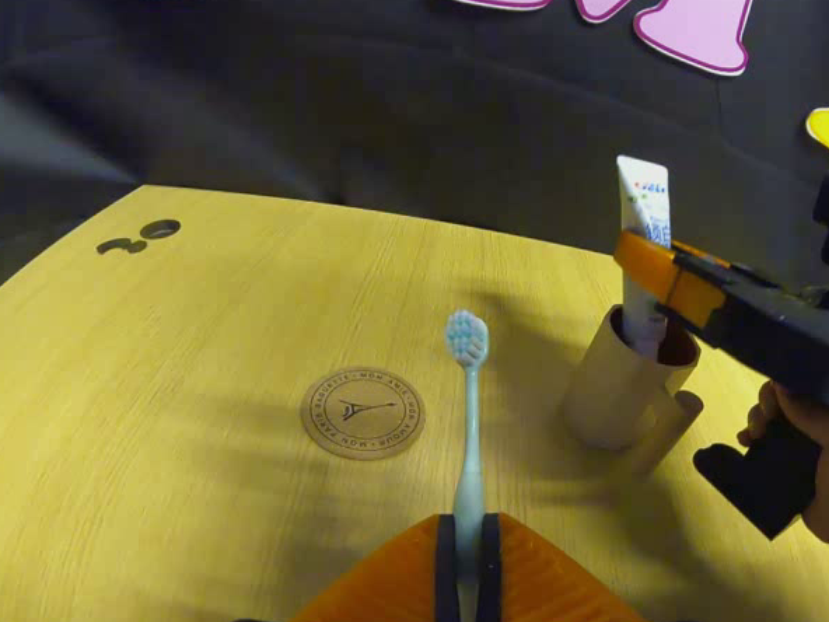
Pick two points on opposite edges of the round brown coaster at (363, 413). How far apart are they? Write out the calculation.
Real size ≈ 8.8 cm
Opposite edges: (300, 413), (423, 413)
Apparent size = 423 − 300 = 123 px
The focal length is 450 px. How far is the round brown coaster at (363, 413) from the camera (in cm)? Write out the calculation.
Distance from the camera = focal length × real size / apparent size = 450 × 8.8 / 123 = 32.2 cm
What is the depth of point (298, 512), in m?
0.23
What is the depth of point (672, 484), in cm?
30.6
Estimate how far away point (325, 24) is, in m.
0.35
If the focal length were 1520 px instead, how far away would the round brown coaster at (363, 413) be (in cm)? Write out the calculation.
Distance from the camera = focal length × real size / apparent size = 1520 × 8.8 / 123 = 108.7 cm
